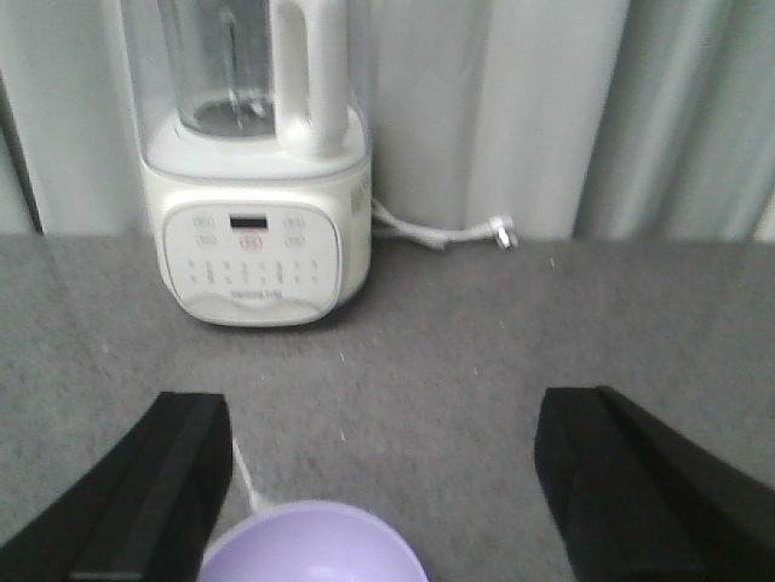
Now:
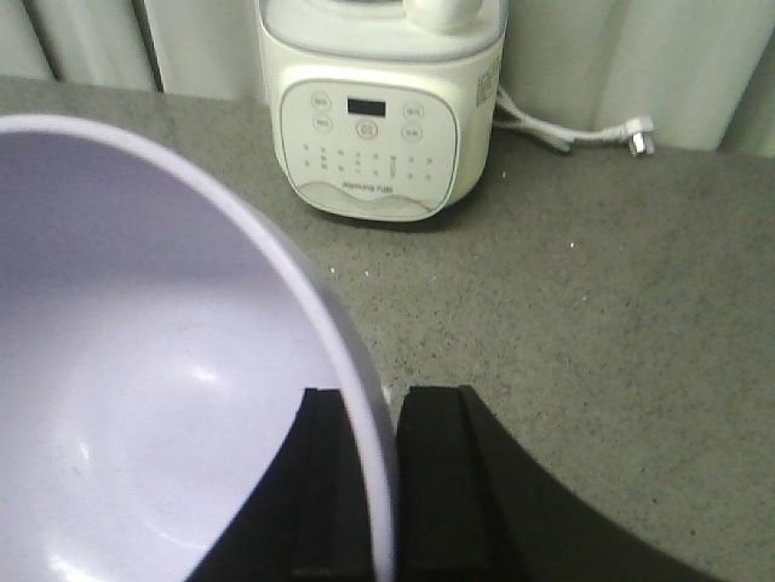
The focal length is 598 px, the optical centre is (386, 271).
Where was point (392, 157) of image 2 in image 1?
[278, 264]
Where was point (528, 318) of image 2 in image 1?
[426, 398]
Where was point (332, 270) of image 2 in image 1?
[226, 379]
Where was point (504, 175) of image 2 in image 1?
[389, 275]
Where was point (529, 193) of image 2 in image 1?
[414, 287]
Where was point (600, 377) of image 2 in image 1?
[499, 443]
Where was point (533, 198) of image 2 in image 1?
[418, 291]
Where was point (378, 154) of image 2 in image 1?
[264, 263]
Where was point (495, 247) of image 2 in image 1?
[388, 338]
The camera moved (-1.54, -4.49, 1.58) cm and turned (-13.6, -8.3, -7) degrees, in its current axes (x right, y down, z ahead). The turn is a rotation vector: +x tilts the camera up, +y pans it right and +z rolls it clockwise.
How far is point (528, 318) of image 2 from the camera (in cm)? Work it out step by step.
Same point in image 1: (426, 398)
Lens distortion: small
Corrected for the turn = (426, 398) rotated by (13.6, 8.3, 7) degrees = (506, 265)
Shift in y = 265 − 318 = -53 px
Pixels from centre = 265 − 271 = -6 px
Depth = (focal length × move down − pixels from centre × move ahead) / shift = (598 × (-4.49) − (-6) × 1.58) / (-53) = (-2685.02 − (-9.48)) / (-53) = -2675.54 / (-53) = 50.5 cm
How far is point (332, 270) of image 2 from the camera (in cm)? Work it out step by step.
Same point in image 1: (226, 379)
Lens distortion: small
Corrected for the turn = (226, 379) rotated by (13.6, 8.3, 7) degrees = (314, 221)
Shift in y = 221 − 270 = -49 px
Pixels from centre = 221 − 271 = -50 px
Depth = (focal length × move down − pixels from centre × move ahead) / shift = (598 × (-4.49) − (-50) × 1.58) / (-49) = (-2685.02 − (-79)) / (-49) = -2606.02 / (-49) = 53.2 cm
